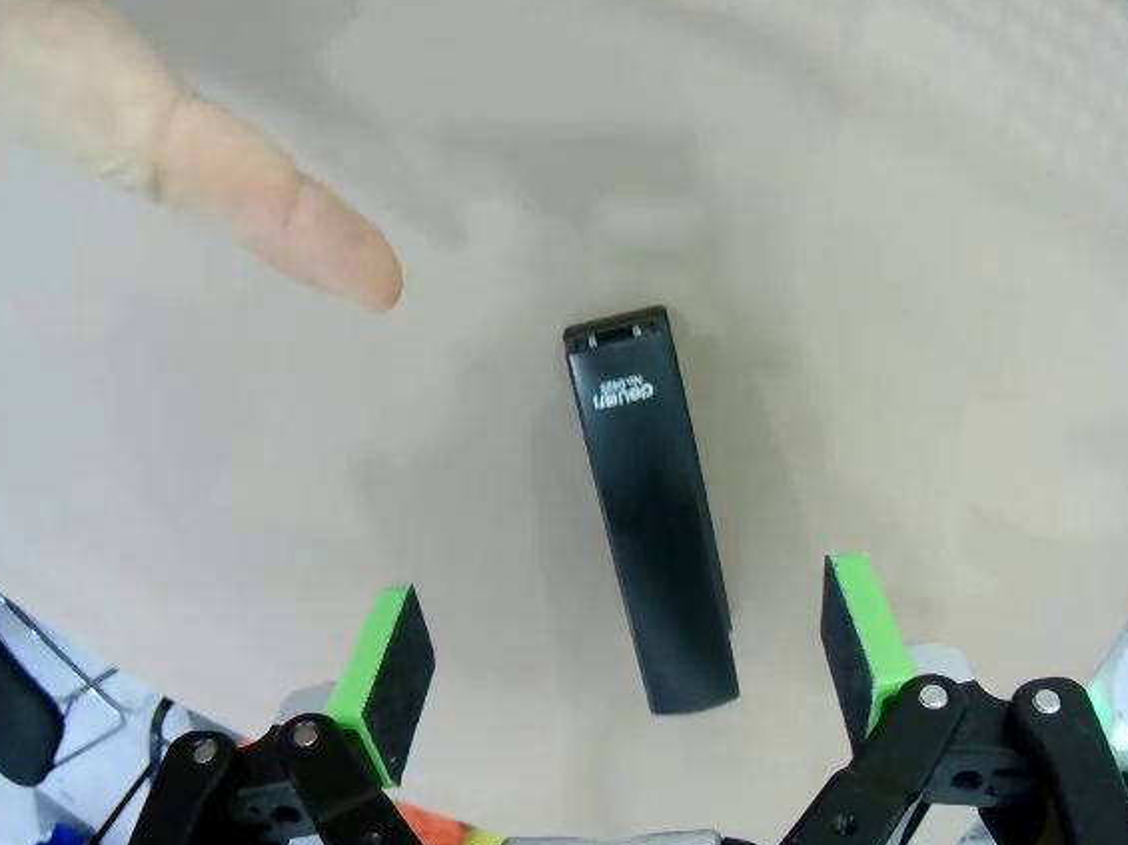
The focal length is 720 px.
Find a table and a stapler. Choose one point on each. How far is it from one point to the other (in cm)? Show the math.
Table: at (871, 254), depth ~ 21.2 cm
Stapler: at (651, 504), depth ~ 19.2 cm
Offset across the image ~ 10.4 cm
Depth offset = 21.2 - 19.2 = 2.0 cm
Total distance = sqrt(offset across the image**2 + depth offset**2) = sqrt(10.4**2 + 2.0**2) = 10.6 cm
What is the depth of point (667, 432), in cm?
19.0
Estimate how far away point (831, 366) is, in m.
0.222
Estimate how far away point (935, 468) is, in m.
0.228
